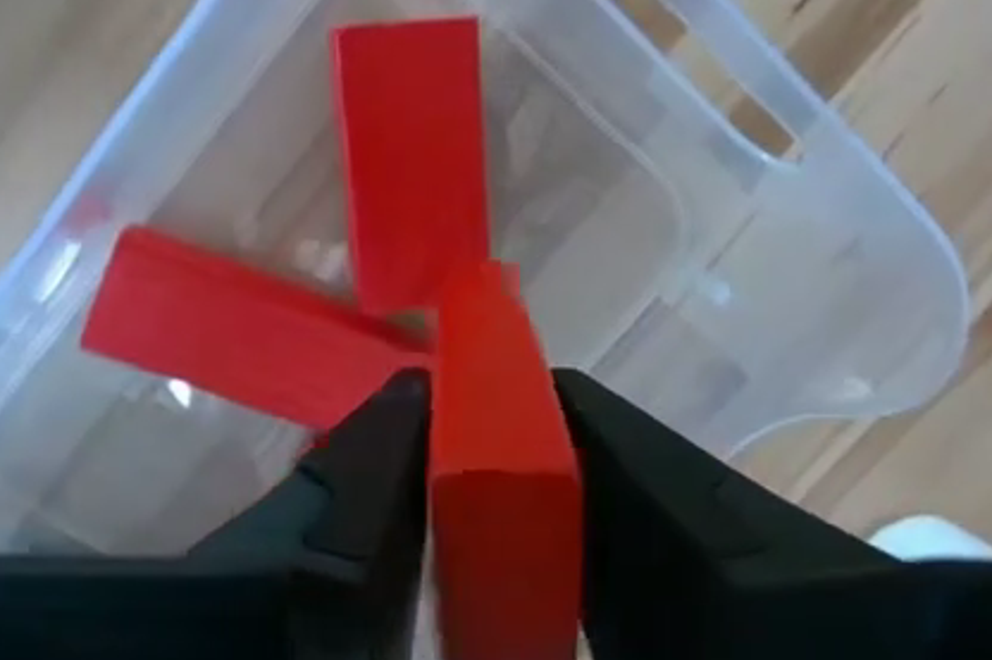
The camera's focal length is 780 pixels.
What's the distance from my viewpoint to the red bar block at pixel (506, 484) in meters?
0.070 meters.
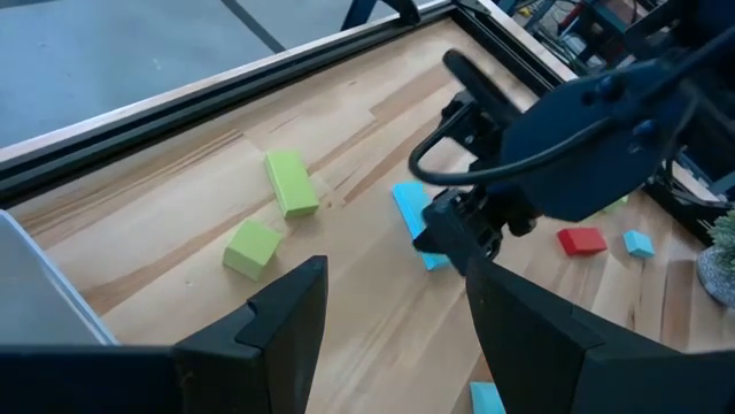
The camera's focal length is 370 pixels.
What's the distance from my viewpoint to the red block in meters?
0.441 meters.
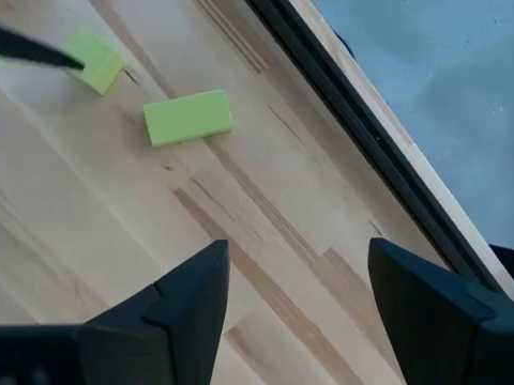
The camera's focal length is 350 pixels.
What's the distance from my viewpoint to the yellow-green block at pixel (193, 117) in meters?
0.254 meters.
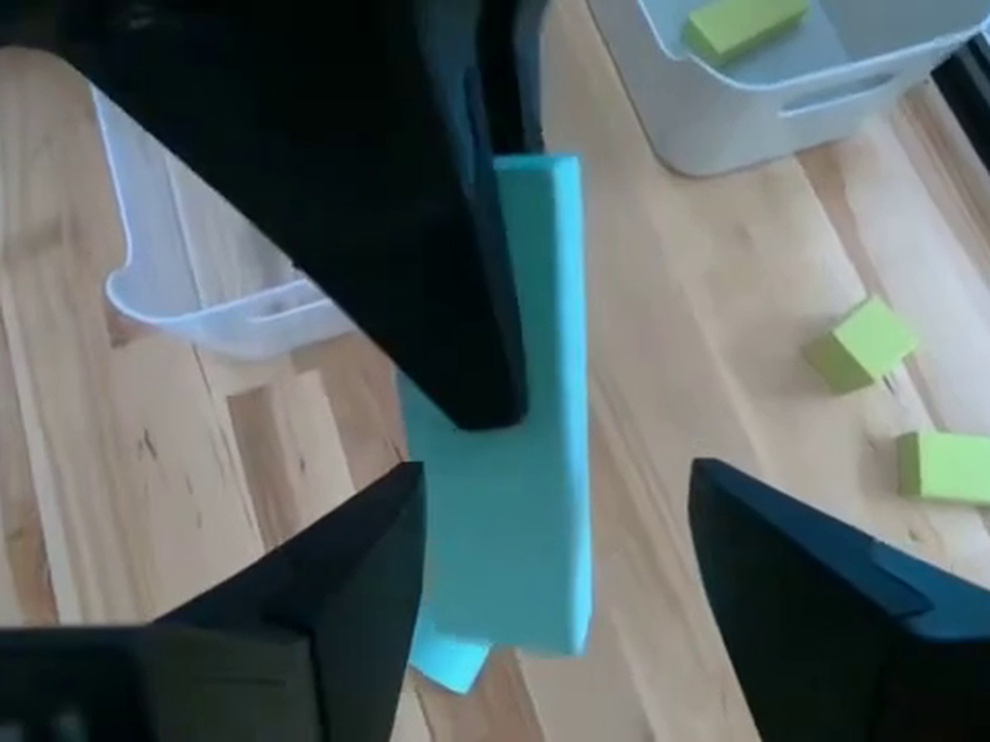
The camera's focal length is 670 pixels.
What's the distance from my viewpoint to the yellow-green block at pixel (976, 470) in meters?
0.297 meters.
